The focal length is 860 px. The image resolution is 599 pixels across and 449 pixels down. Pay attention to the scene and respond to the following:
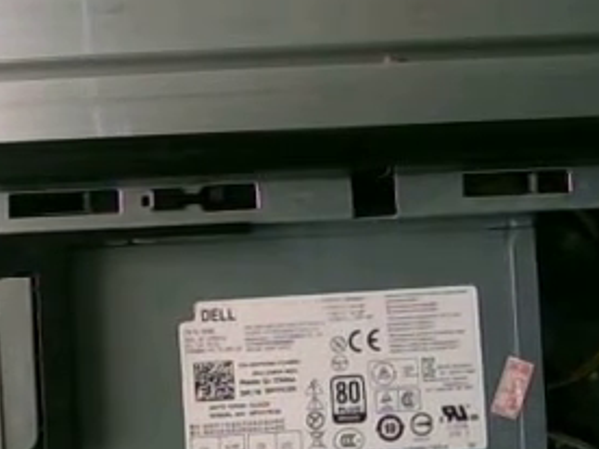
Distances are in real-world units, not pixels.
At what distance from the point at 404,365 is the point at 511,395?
0.094 ft

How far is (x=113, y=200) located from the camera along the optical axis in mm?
206

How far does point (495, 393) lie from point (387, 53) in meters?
0.208

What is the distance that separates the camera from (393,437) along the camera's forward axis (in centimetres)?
22.3

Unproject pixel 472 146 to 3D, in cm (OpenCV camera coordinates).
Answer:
(4.1, -1.9, 22.2)

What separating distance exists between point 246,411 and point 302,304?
0.031m

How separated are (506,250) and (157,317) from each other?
9.1cm

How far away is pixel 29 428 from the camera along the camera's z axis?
0.195 m

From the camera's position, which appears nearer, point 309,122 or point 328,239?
point 328,239

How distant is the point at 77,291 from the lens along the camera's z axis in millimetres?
211

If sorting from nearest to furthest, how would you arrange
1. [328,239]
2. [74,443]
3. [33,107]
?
1. [74,443]
2. [328,239]
3. [33,107]

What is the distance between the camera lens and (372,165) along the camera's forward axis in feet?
0.713

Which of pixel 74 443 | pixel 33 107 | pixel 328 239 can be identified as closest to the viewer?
pixel 74 443

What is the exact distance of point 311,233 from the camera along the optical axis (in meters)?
0.224

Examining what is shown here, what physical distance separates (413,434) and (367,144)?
74 mm

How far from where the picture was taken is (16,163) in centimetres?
19.9

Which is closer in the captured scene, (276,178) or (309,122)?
(276,178)

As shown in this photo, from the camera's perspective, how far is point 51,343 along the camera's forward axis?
200 mm

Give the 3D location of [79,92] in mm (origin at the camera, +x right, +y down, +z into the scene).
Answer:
(-96, -58, 372)

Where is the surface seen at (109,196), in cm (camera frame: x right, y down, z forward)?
(-4.6, -0.7, 20.6)

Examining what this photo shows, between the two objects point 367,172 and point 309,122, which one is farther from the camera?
point 309,122

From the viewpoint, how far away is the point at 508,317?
23.2 cm

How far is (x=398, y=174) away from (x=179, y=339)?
6.8 cm
